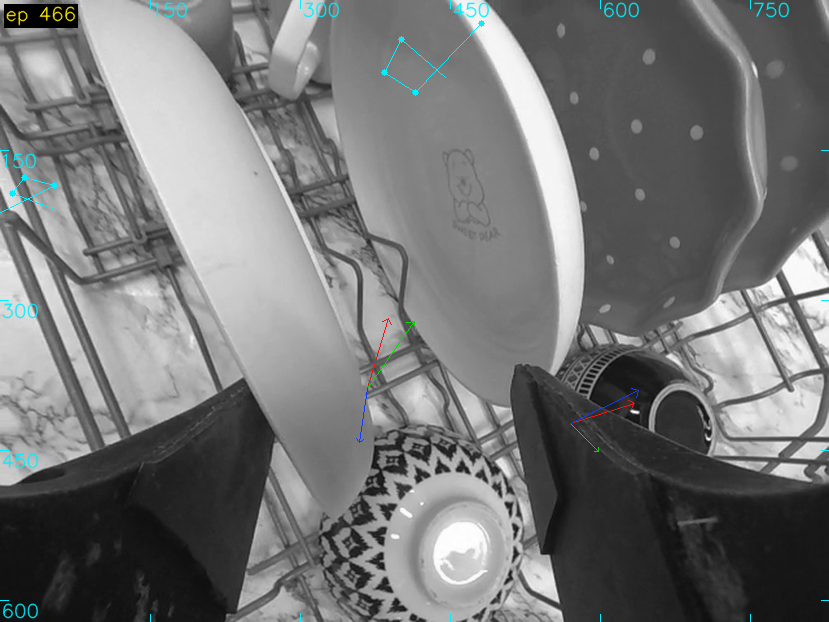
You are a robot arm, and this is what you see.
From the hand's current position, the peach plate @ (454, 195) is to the right.
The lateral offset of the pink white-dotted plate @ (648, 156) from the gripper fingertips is 0.118 m to the right.
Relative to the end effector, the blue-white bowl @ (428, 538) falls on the right.
